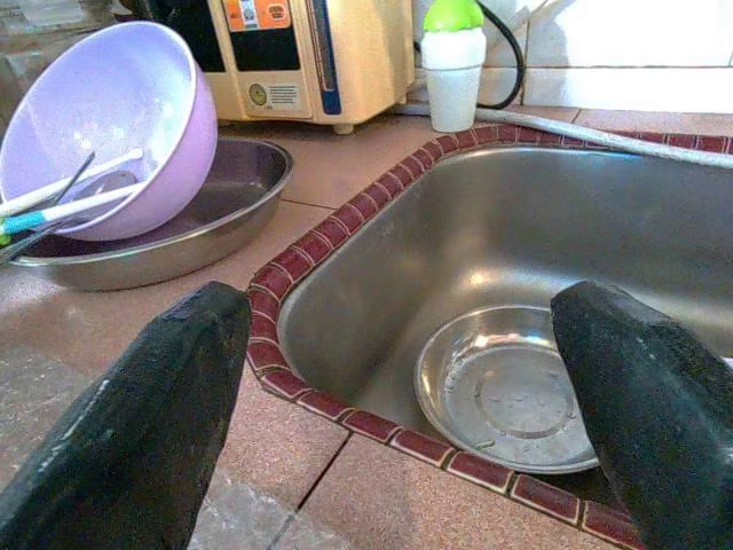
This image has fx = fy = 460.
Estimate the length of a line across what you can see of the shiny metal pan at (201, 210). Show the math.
True size ≈ 14.6 cm
Edges: (68, 288), (292, 158)
Apparent size = √((292 - 68)² + (288 - 158)²) = 259 px
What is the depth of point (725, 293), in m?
0.361
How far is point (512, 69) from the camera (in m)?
0.444
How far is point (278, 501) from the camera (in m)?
0.135
